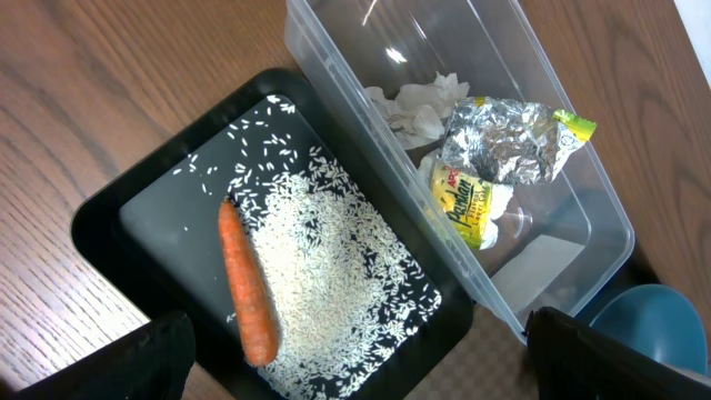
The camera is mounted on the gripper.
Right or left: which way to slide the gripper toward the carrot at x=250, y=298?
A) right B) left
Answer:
B) left
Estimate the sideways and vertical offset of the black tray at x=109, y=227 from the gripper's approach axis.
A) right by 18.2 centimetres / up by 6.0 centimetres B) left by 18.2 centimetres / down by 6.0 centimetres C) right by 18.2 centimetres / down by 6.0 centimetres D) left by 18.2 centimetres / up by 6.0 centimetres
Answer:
B) left by 18.2 centimetres / down by 6.0 centimetres
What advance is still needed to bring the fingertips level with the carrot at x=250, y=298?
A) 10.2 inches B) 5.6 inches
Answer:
B) 5.6 inches
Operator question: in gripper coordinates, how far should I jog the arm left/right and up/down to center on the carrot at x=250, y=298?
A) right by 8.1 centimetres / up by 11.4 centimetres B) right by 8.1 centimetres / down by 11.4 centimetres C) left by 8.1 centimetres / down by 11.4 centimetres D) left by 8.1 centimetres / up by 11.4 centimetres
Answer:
C) left by 8.1 centimetres / down by 11.4 centimetres
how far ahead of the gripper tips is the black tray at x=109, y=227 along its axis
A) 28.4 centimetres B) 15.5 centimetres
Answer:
B) 15.5 centimetres
